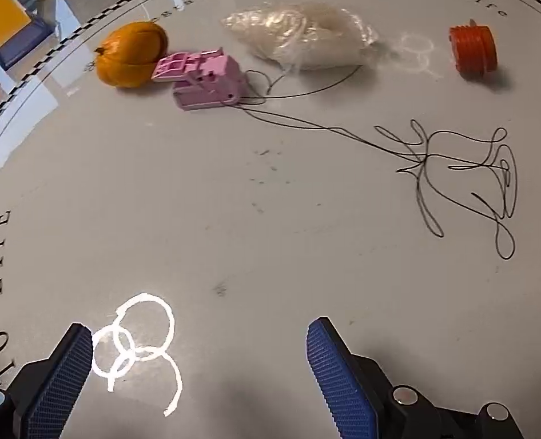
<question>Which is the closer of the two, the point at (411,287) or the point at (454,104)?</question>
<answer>The point at (411,287).</answer>
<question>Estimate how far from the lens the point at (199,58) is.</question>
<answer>22 centimetres.</answer>
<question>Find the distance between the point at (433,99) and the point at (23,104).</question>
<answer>39 centimetres.</answer>
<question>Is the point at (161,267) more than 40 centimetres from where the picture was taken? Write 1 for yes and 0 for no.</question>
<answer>0</answer>
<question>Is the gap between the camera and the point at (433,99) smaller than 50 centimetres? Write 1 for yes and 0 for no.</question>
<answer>1</answer>
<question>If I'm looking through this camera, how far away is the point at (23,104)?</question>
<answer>30 centimetres.</answer>
